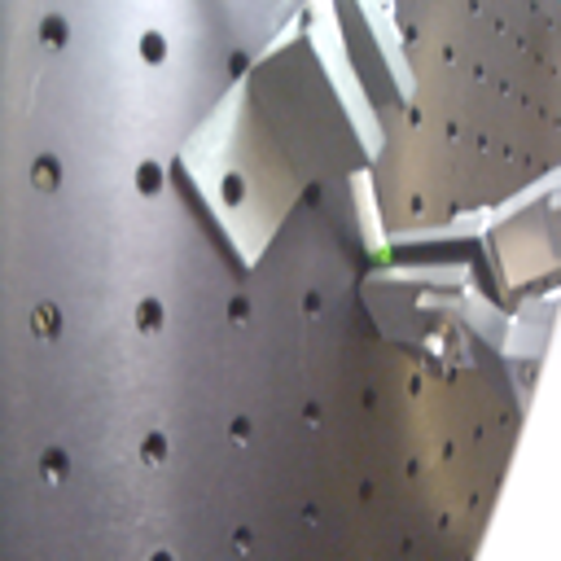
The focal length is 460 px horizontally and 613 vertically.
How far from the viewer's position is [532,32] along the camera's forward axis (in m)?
0.226

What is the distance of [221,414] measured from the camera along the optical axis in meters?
0.118

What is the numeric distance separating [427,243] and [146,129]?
7.9 cm

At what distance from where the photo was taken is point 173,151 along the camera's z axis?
108 mm

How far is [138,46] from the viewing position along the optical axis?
0.102 meters

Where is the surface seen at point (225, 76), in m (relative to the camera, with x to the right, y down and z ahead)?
(-0.015, -0.041, 0.116)

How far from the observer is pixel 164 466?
10.9cm

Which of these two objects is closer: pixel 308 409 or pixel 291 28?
pixel 291 28

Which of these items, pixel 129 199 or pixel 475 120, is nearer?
pixel 129 199

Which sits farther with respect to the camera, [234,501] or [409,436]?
[409,436]

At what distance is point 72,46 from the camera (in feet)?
0.302

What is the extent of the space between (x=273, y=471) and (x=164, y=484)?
33 millimetres

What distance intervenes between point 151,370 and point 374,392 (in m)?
0.078

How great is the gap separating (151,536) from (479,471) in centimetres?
15.6

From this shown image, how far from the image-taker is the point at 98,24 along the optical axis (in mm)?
95

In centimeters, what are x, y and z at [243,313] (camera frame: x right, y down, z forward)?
(-1.1, 0.6, 12.6)

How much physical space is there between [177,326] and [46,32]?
64 mm

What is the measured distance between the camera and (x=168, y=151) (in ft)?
0.352

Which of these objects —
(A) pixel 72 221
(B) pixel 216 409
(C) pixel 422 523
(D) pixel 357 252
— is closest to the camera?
(A) pixel 72 221

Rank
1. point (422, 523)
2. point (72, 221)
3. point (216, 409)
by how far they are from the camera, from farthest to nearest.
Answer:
point (422, 523), point (216, 409), point (72, 221)

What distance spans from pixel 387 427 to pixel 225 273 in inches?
2.96

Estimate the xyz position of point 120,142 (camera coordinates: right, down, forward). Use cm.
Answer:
(-3.8, -2.5, 10.0)

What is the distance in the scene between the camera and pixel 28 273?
8.9cm
